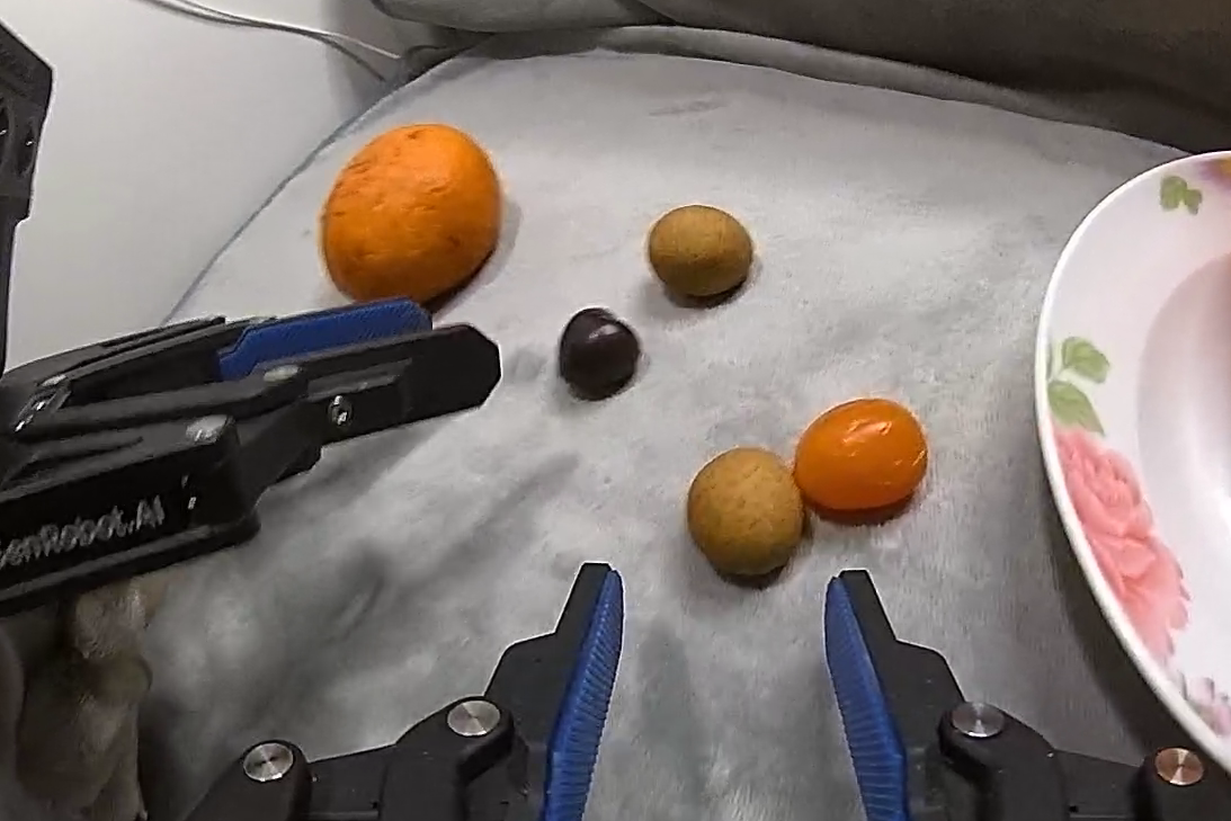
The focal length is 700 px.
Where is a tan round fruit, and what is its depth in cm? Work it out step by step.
Position in the image: (746, 516)
Endpoints: (745, 447), (745, 576)
Size in the image = 576 - 447 = 129 px
True size ≈ 2.7 cm
Depth = focal length * true size / size in the image = 700 * 2.7 / 129 = 14.7 cm
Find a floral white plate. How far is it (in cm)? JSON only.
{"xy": [1184, 465], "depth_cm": 12.8}
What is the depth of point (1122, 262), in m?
0.142
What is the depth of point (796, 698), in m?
0.130
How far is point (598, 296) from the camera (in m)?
0.214
